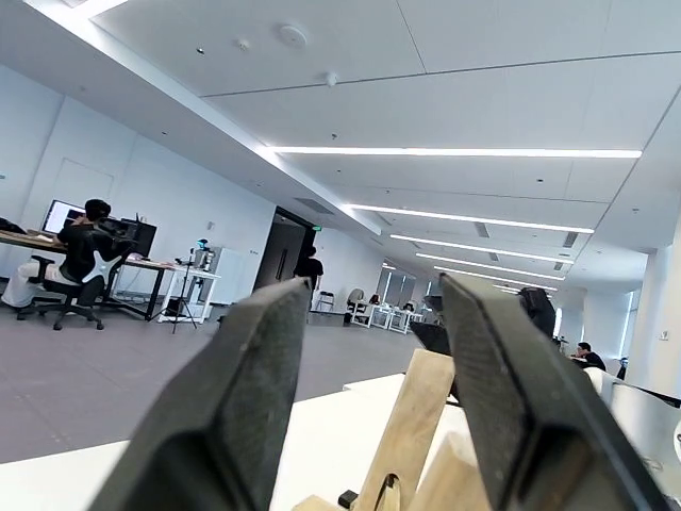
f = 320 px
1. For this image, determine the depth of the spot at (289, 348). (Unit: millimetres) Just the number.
83
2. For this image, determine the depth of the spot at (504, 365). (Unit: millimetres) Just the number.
61
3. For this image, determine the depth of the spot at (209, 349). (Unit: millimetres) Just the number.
63
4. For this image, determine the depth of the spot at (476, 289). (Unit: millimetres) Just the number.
77
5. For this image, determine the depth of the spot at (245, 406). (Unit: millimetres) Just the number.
61
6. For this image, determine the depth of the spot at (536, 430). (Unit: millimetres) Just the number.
53
